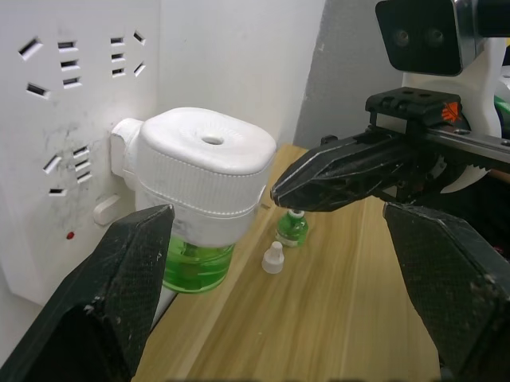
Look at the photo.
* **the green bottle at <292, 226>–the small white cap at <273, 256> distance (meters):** 0.055
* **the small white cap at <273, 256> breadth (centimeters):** 2.6
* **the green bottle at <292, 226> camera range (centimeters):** 42.2
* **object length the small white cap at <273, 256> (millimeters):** 39
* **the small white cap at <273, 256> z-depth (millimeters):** 388
